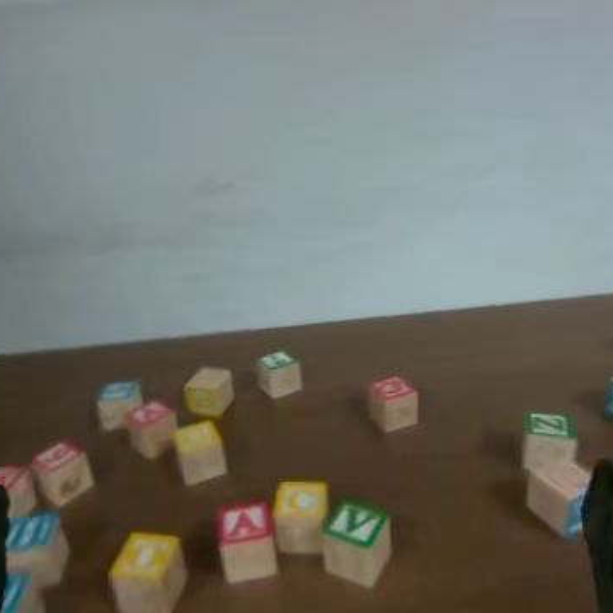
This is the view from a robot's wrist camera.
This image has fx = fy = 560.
Q1. A sideways reach starts at the yellow corner block @ x=147, y=554 and ends at the cube @ x=249, y=554. Which image direction is that, left or right?
A1. right

Q2. If a vertical line is drawn on the image halfway between the cube @ x=249, y=554 and the yellow corner block @ x=147, y=554, is the cube @ x=249, y=554 to its left or right?
A2. right

